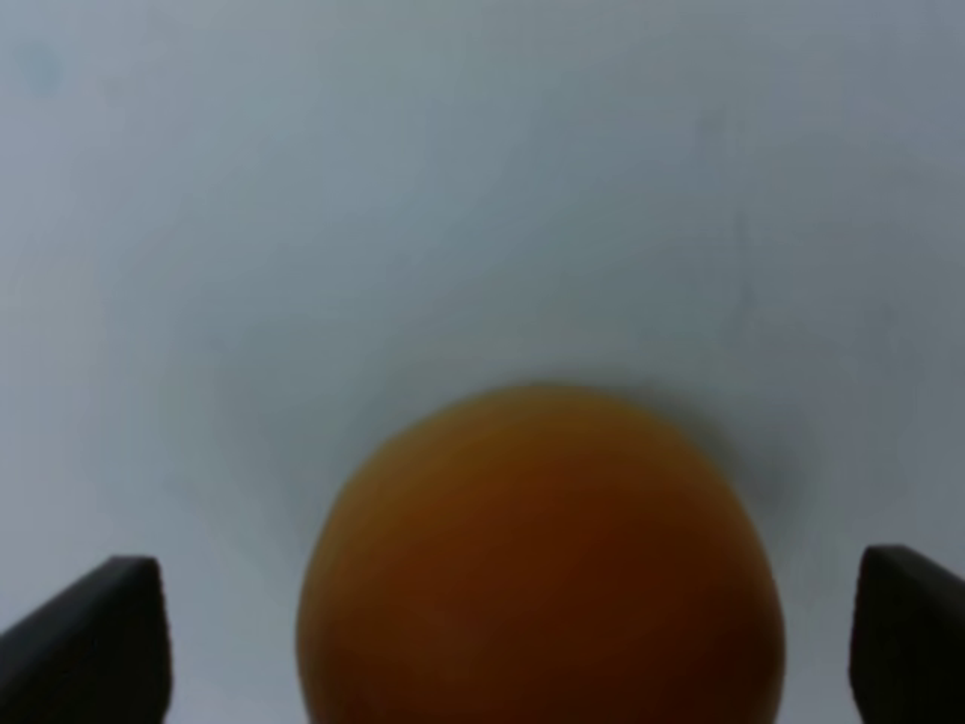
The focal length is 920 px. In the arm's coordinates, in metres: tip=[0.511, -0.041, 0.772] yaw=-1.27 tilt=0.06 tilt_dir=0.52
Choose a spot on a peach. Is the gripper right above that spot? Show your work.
Peach: pixel (540, 558)
Spot straight below the gripper: (504, 584)
Offset right in the picture ~ 0.005 m
Offset up in the picture ~ 0.003 m
Picture right, in the arm's axes = (cos(yaw), sin(yaw)) = (cos(-1.27), sin(-1.27)) = (0.296, -0.955)
Picture up, in the arm's axes = (-sin(yaw), cos(yaw)) = (0.955, 0.296)
Move = offset right * picture right + offset up * picture up = 0.005 * (0.296, -0.955) + 0.003 * (0.955, 0.296) = (0.004, -0.004) m
Goal = tip + move = (0.511, -0.041) + (0.004, -0.004) = (0.515, -0.045) m
Distance to move = sqrt(0.004**2 + (-0.004)**2) = 0.006 m
Lined up (within 0.02 m)? 0.006 < 0.02, so yes
